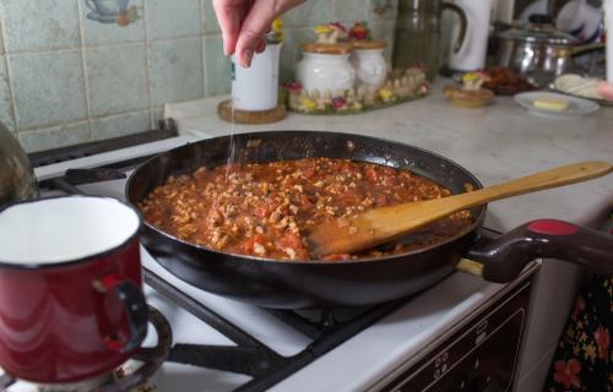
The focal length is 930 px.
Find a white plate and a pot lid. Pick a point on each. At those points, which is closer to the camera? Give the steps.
White plate: at (569, 112), depth ≈ 167.9 cm
Pot lid: at (538, 32), depth ≈ 191.1 cm
Compare the depths: 167.9 < 191.1
Closer: white plate
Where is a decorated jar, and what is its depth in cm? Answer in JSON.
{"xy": [325, 66], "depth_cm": 164.6}
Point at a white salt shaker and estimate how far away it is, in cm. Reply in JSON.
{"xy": [258, 80], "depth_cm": 155.8}
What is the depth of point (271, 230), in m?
1.148
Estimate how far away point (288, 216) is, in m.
1.170
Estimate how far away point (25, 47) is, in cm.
136.4
